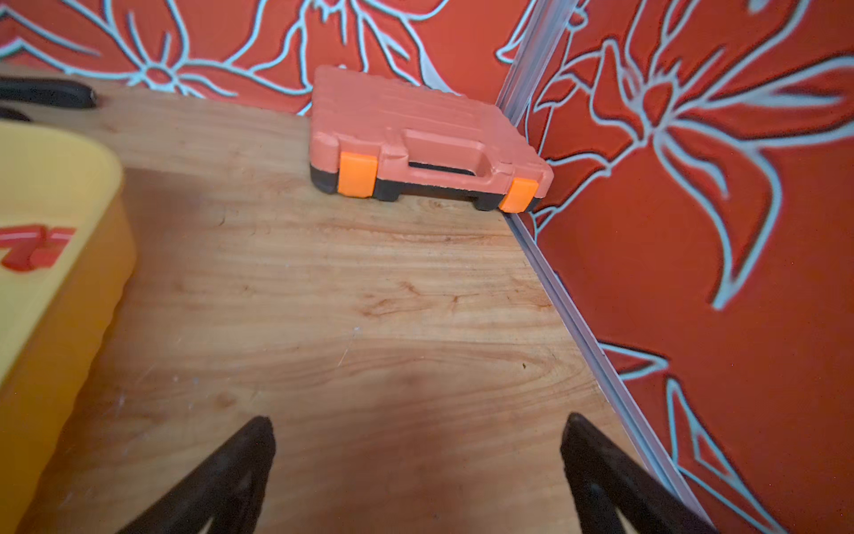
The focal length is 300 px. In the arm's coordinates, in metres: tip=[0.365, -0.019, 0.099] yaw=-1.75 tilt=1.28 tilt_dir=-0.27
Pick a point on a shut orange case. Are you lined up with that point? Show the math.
Shut orange case: at (429, 138)
Spot straight below the gripper: (370, 494)
Offset right in the picture ≈ 0.020 m
Offset up in the picture ≈ 0.291 m
Picture right, in the arm's axes = (cos(yaw), sin(yaw)) = (cos(-1.75), sin(-1.75)) = (-0.178, -0.984)
Picture up, in the arm's axes = (-sin(yaw), cos(yaw)) = (0.984, -0.178)
Move = offset right * picture right + offset up * picture up = 0.020 * (-0.178, -0.984) + 0.291 * (0.984, -0.178) = (0.283, -0.071) m
Target = tip + move = (0.365, -0.019) + (0.283, -0.071) = (0.648, -0.090) m
Distance to move = sqrt(0.283^2 + (-0.071)^2) = 0.292 m
Lined up (within 0.02 m)? 0.292 >= 0.02, so no
